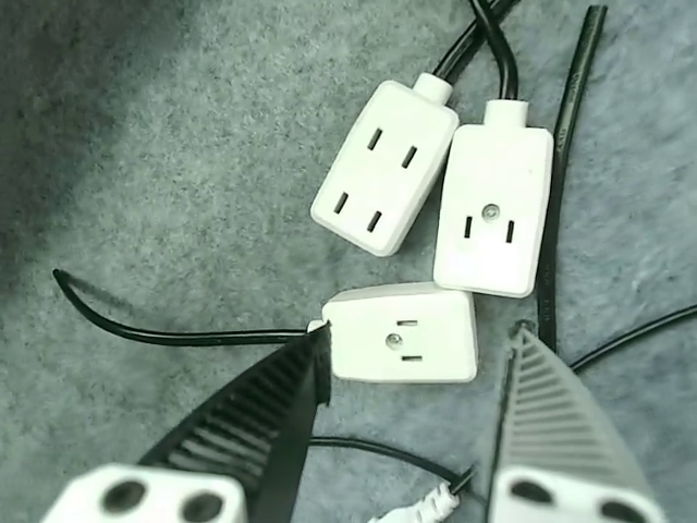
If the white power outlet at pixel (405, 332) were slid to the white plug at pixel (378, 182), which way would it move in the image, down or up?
Up.

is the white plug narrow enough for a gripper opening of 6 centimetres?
Yes.

